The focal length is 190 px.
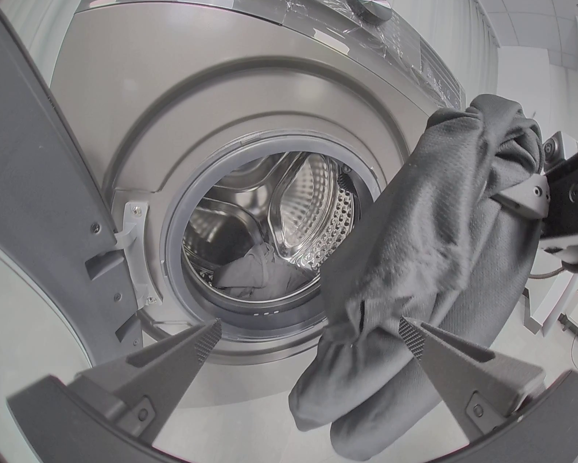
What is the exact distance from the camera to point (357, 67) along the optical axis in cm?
15.6

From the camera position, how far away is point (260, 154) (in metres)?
0.180

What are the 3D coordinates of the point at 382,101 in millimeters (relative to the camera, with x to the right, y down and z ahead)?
(113, -161, 186)

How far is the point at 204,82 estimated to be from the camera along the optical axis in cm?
13.3

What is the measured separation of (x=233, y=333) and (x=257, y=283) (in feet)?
0.554

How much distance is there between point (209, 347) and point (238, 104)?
19.2 cm

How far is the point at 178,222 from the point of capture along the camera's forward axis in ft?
0.588

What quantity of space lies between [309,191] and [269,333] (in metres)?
0.390

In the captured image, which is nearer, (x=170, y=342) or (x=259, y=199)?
(x=170, y=342)

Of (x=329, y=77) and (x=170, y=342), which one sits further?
(x=329, y=77)

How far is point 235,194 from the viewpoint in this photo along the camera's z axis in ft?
1.561

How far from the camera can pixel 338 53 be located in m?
0.144

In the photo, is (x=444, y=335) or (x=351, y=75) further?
(x=351, y=75)

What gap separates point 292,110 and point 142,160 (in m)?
0.155

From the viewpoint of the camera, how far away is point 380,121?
0.206 meters

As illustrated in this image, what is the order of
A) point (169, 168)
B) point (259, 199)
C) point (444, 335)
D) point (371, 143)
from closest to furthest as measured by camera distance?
point (444, 335), point (169, 168), point (371, 143), point (259, 199)

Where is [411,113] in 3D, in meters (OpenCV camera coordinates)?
(0.171, -0.167, 0.206)

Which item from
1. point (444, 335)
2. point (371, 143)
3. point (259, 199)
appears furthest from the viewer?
point (259, 199)

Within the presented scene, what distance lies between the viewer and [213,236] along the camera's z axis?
52.8 cm

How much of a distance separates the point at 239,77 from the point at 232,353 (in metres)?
0.395

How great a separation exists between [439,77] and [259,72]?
0.286 m

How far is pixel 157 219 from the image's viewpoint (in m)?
0.174

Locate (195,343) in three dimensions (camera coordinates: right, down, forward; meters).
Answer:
(-0.044, 0.052, 0.076)
